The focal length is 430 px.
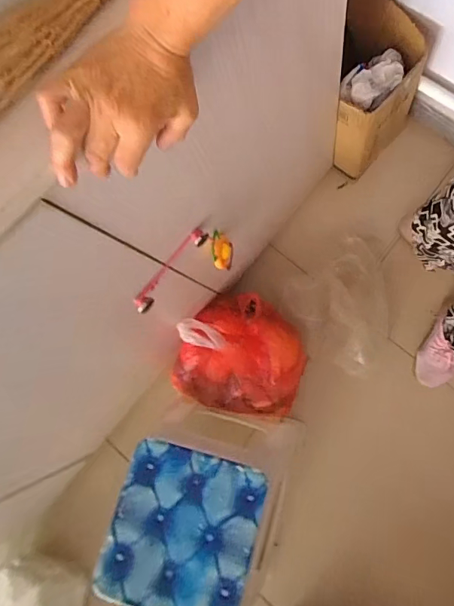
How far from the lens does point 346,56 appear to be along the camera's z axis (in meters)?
0.866

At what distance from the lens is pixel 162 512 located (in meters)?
0.821

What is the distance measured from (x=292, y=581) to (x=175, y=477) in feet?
1.441

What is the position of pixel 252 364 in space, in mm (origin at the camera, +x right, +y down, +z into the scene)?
(62, 108, 909)

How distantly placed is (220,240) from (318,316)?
1.272 ft

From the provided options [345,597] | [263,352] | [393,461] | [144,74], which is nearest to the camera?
[144,74]

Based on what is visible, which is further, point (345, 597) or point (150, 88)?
point (345, 597)

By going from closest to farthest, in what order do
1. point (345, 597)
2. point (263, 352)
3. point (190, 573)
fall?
point (190, 573)
point (263, 352)
point (345, 597)

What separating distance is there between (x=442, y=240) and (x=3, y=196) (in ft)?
1.884

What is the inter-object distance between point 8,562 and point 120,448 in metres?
0.269

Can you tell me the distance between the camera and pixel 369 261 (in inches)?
40.20

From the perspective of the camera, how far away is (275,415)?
103.4 cm

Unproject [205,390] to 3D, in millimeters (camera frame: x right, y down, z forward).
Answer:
(-31, 166, 989)

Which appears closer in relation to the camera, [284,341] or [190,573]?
[190,573]

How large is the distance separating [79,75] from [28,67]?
4.9 cm

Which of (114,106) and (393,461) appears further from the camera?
(393,461)

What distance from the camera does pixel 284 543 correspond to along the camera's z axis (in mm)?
1080

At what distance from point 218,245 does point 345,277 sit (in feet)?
1.321

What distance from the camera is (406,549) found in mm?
1149

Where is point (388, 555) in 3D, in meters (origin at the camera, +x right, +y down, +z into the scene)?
(0.409, 0.590, 1.136)

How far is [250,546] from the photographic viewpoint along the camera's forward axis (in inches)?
31.25

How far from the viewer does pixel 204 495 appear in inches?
31.33

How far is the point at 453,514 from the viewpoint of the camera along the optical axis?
1.217 metres
